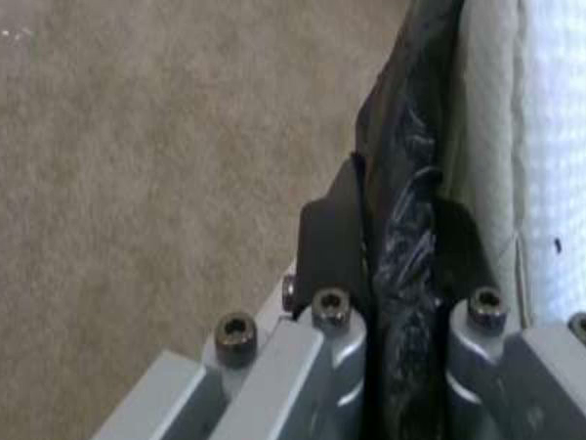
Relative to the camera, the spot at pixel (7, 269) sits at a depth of 43.9 centimetres.
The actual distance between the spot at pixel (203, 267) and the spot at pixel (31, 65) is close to 25.6 centimetres.
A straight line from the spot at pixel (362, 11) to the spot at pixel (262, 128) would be 37.8 centimetres long.
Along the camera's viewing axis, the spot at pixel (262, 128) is 64.9 centimetres out.
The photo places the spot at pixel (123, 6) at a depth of 64.4 centimetres.
